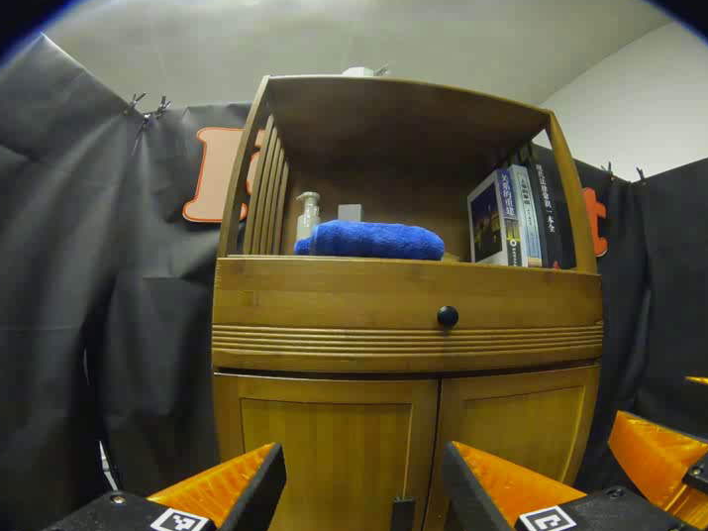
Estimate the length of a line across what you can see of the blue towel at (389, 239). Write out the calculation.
Physical size ≈ 16.8 cm
Opposite edges: (310, 237), (443, 242)
Size in pixels = √((443 - 310)² + (242 - 237)²) = 133 px
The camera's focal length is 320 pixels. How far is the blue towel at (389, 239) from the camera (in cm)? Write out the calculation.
Depth = focal length × physical size / size in pixels = 320 × 16.8 / 133 = 40.4 cm
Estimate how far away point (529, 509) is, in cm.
7.5
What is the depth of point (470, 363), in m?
0.34
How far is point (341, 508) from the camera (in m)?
0.32
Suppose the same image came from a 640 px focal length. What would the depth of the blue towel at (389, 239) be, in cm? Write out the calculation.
Depth = focal length × physical size / size in pixels = 640 × 16.8 / 133 = 80.8 cm
